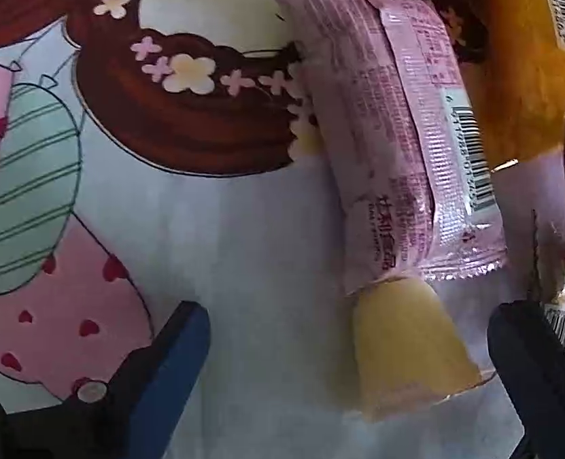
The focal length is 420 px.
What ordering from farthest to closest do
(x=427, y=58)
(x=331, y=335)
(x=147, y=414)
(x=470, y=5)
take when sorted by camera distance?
(x=470, y=5) > (x=331, y=335) > (x=427, y=58) > (x=147, y=414)

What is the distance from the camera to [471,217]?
0.399 ft

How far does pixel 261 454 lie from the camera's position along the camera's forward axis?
130 millimetres

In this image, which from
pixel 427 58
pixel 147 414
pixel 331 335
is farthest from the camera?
pixel 331 335

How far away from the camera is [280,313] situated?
0.137 m

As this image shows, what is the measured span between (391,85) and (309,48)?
34 millimetres

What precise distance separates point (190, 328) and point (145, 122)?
7.2cm

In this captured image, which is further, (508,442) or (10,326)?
(508,442)

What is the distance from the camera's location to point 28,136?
129mm

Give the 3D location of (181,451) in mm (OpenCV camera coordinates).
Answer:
(-37, 75, 126)

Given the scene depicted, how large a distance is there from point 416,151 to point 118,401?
0.100 metres

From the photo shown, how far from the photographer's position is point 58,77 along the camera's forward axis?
13.3cm

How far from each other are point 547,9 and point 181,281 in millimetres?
168

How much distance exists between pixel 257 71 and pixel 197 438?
13.1 centimetres

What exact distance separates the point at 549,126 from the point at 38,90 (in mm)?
190

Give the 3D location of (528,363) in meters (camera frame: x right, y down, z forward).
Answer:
(0.055, 0.032, 0.081)

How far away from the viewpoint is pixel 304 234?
142 mm

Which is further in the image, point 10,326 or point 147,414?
point 10,326

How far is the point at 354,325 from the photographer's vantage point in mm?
135

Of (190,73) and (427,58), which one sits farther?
(190,73)

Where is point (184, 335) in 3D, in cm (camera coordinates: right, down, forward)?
(-2.6, 2.8, 10.5)

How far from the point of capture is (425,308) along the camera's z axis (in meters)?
0.121

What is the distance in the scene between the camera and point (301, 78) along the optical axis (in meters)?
0.149
